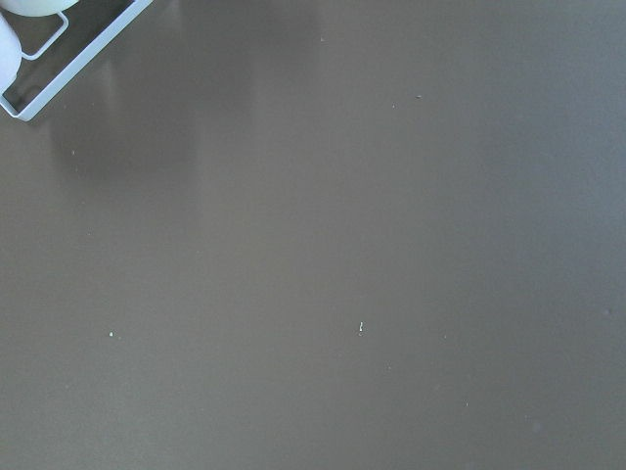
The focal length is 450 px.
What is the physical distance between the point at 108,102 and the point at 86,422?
26.7cm

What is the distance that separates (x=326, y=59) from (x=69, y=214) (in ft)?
0.81

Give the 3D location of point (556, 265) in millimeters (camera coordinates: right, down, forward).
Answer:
(198, 23, 370)

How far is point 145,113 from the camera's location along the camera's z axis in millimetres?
371

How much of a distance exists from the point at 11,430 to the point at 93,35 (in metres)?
0.34

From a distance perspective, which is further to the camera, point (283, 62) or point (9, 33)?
point (283, 62)

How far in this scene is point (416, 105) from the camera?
0.37 meters

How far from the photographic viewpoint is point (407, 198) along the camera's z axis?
0.37 meters

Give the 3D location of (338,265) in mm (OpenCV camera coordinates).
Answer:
(21, 23, 373)

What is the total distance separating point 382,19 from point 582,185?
21.0 centimetres

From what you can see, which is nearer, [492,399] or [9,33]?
[9,33]

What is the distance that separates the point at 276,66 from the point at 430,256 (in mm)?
199

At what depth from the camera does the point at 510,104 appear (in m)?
0.37

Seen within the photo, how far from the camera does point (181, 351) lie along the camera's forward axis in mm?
377

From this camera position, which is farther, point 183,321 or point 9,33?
point 183,321

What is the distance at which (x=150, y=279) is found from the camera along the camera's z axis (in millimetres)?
376

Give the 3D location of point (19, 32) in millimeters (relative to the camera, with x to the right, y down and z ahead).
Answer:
(-239, -166, 366)

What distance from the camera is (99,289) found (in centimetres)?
37.6

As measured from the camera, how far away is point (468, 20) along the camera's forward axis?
14.37 inches

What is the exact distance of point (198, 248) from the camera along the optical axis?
374 mm

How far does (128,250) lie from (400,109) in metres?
0.25
